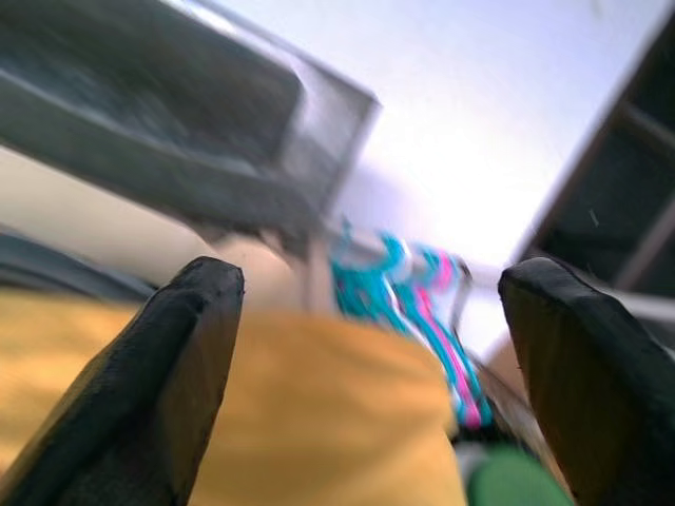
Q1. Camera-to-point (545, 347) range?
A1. ~7.9 cm.

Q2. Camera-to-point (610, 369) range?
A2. ~6.2 cm.

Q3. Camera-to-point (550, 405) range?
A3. ~7.8 cm.

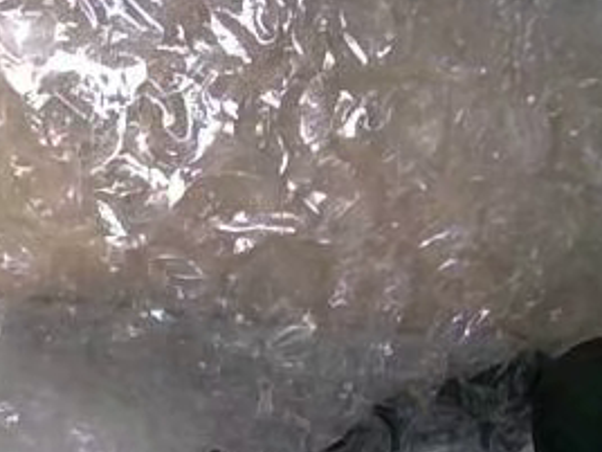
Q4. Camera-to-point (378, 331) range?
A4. ~10.4 cm.

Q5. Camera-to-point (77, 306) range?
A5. ~10.6 cm.

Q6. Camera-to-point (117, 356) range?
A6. ~10.9 cm.

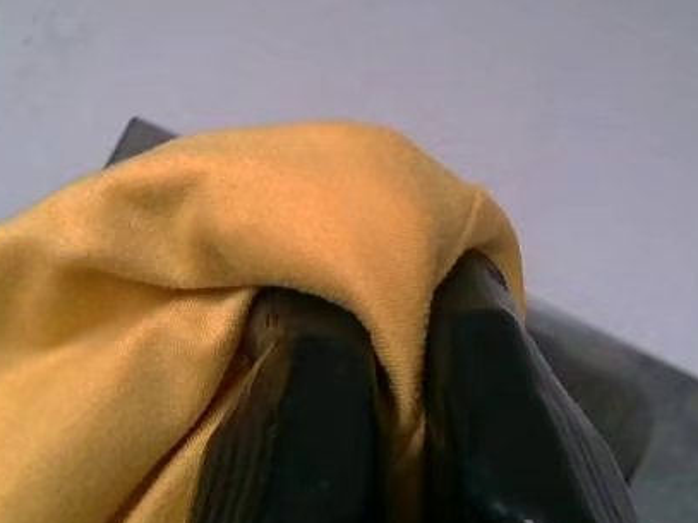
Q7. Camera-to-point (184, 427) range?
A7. ~8.7 cm.

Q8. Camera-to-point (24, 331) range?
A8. ~9.6 cm.

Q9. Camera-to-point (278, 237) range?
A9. ~8.1 cm.

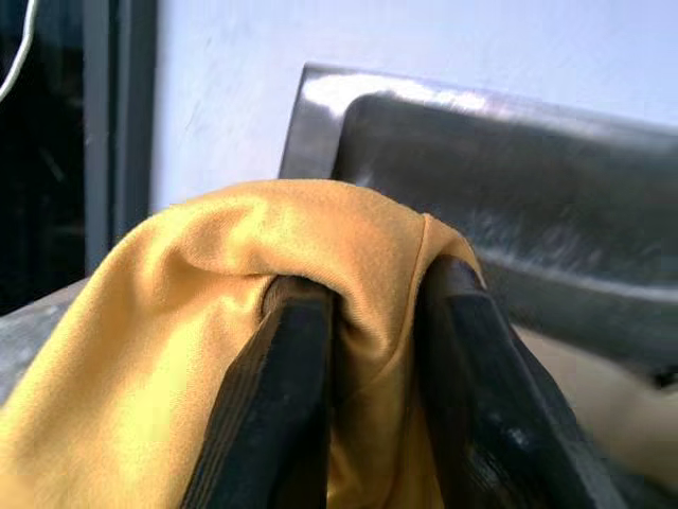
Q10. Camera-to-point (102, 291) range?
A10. ~9.2 cm.

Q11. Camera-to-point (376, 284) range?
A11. ~7.3 cm.

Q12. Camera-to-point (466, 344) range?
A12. ~6.3 cm.

